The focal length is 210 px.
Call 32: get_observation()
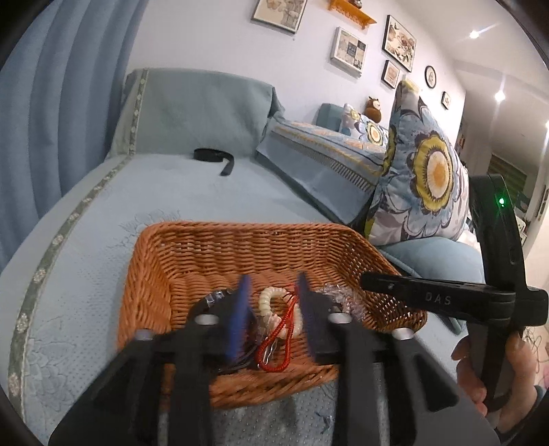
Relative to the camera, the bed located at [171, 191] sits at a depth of 17.8 inches.
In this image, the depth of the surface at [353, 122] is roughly 43.1 inches.
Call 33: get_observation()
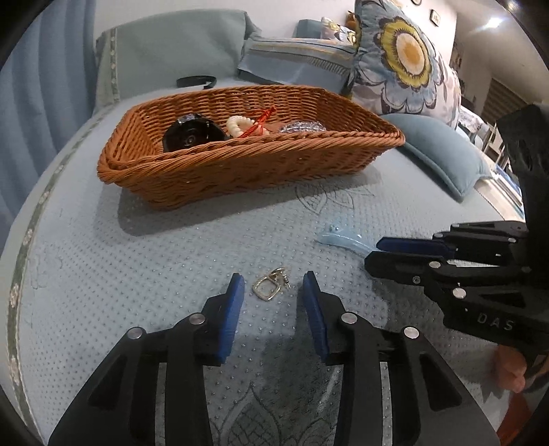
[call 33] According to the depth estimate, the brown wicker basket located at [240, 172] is 6.0 inches from the camera.
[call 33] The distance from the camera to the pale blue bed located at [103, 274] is 4.5 inches.
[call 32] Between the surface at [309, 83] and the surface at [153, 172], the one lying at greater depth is the surface at [309, 83].
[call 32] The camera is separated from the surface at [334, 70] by 44.5 inches.
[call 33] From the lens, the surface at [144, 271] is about 4.8 inches away.
